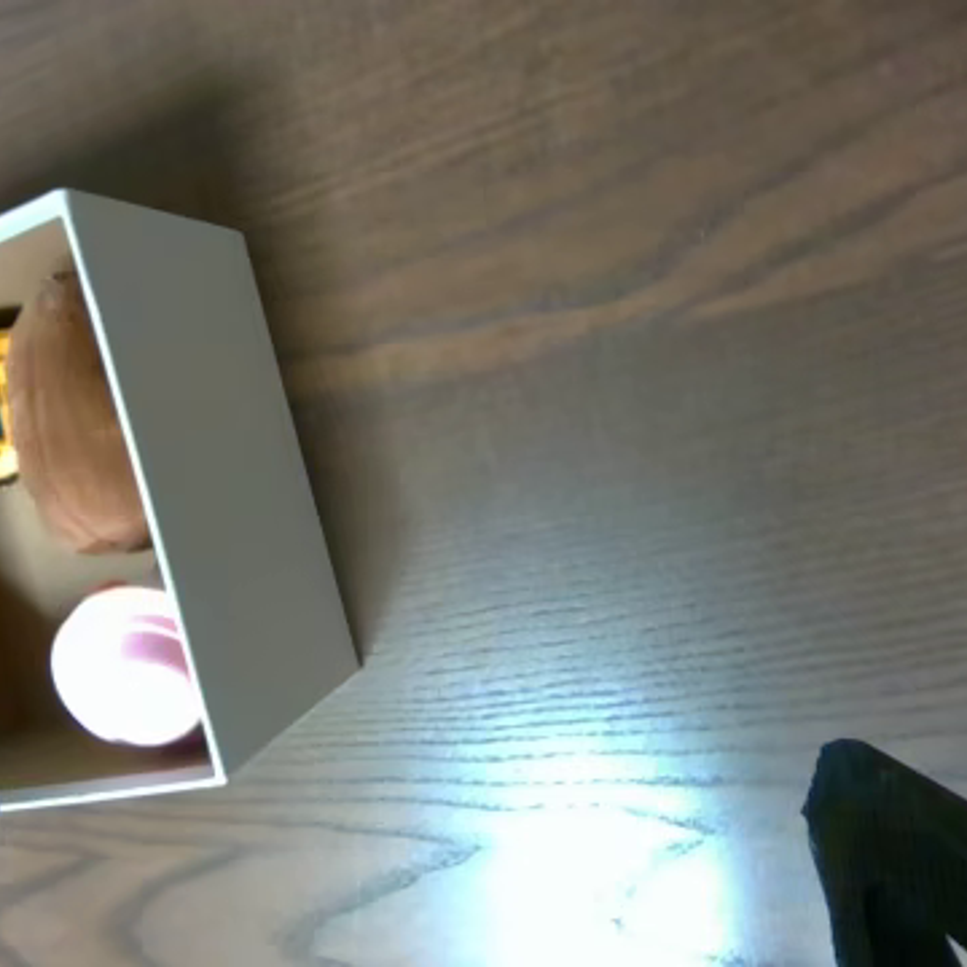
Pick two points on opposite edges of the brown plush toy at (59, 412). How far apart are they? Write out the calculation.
Actual size ≈ 9.1 cm
Edge pixels: (30, 304), (98, 552)
Apparent size = √((98 − 30)² + (552 − 304)²) = 257 px
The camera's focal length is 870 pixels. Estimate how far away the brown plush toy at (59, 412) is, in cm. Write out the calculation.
Distance from the camera = focal length × actual size ÷ apparent size = 870 × 9.1 ÷ 257 = 30.8 cm
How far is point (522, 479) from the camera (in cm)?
32.5
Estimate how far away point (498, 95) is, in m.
0.311
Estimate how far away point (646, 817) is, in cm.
32.3
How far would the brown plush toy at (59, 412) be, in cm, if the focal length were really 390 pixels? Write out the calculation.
Distance from the camera = focal length × actual size ÷ apparent size = 390 × 9.1 ÷ 257 = 13.8 cm
